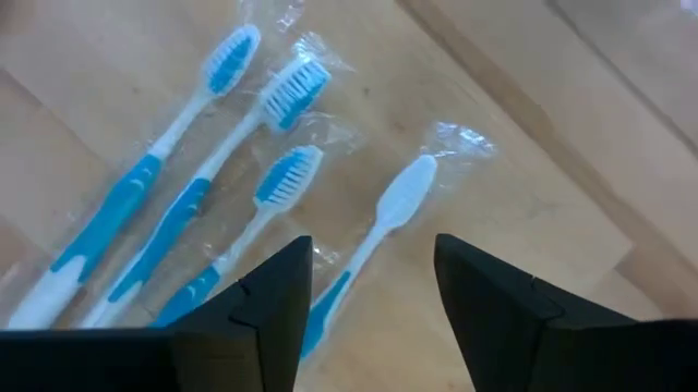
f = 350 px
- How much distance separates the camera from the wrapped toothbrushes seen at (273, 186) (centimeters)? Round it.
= 14
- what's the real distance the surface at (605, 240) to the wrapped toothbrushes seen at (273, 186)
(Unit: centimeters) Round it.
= 15
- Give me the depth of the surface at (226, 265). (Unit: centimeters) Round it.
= 15
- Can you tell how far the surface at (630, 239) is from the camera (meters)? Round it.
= 0.16
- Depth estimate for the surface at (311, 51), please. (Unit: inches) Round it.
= 6
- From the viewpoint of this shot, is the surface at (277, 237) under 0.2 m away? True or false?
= true
